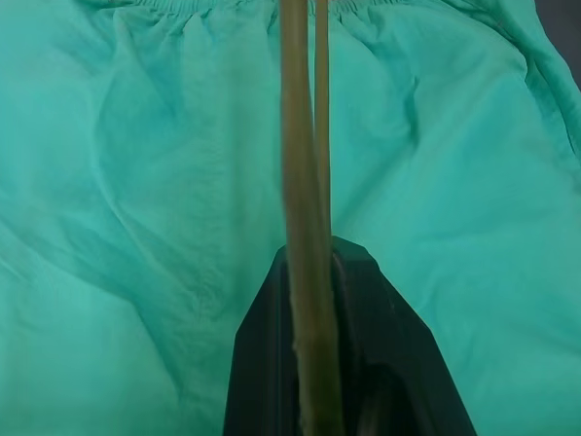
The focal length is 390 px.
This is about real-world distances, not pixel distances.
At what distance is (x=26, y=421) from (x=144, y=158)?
0.12 m

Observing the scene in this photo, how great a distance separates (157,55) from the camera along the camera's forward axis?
0.665 ft

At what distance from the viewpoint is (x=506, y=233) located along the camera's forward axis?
17.4 centimetres

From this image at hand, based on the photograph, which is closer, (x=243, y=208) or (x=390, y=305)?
(x=390, y=305)

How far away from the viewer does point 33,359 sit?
0.520 feet

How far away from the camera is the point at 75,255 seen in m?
0.17

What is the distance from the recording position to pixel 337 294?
0.07 metres

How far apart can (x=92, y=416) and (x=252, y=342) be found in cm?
12.7

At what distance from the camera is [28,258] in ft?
0.56

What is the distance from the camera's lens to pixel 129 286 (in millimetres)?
166

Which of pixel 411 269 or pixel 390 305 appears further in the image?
pixel 411 269

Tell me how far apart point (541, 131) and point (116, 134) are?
0.21m

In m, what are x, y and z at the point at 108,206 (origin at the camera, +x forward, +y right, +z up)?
(0.173, -0.083, 0.005)

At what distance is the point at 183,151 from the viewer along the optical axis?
0.586 ft

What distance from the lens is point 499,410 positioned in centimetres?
15.0

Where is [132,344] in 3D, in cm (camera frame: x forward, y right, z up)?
(16.0, -6.6, -5.3)

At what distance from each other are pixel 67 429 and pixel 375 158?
17.2cm

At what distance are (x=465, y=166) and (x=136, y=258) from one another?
0.16 metres

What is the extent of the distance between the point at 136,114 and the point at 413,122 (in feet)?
0.43

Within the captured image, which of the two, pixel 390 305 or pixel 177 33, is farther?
pixel 177 33

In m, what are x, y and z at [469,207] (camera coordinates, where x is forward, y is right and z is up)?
(0.176, 0.082, 0.005)
